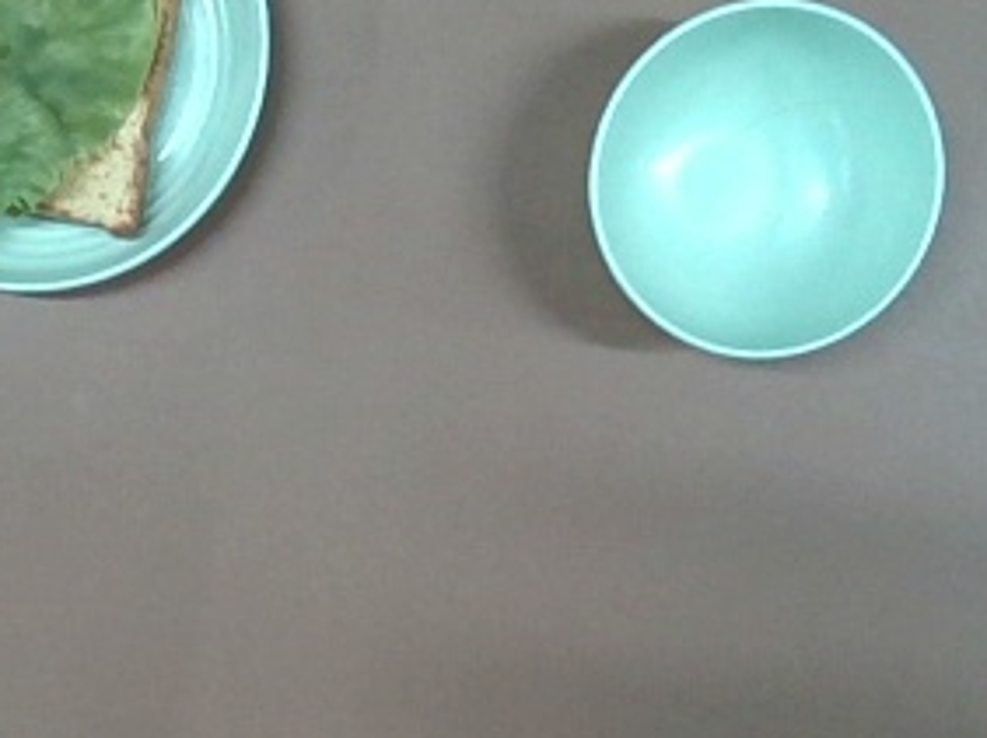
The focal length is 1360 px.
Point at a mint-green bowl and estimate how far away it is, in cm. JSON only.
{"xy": [768, 148], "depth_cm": 55.6}
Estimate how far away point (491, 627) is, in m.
0.598
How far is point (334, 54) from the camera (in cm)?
56.6
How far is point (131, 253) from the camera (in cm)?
56.0
